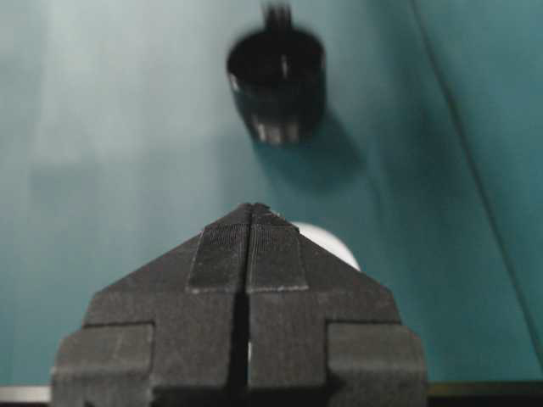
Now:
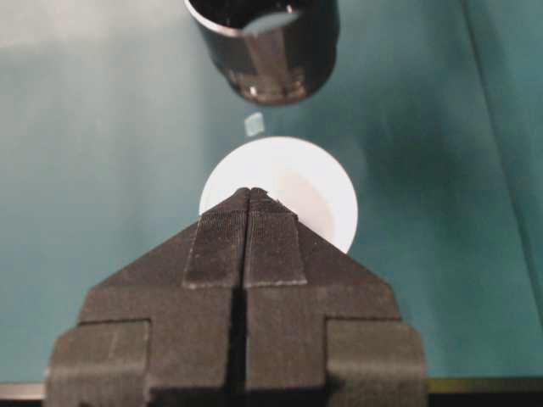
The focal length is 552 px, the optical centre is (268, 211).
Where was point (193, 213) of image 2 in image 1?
hidden
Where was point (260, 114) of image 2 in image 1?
hidden
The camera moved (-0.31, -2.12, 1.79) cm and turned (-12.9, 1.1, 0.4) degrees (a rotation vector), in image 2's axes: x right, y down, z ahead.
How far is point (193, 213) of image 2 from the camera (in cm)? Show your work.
Match in image 1: hidden, so can't triangulate
Depth ≈ 35.6 cm
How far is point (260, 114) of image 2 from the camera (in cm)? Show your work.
Match in image 1: hidden, so can't triangulate
Depth ≈ 36.7 cm
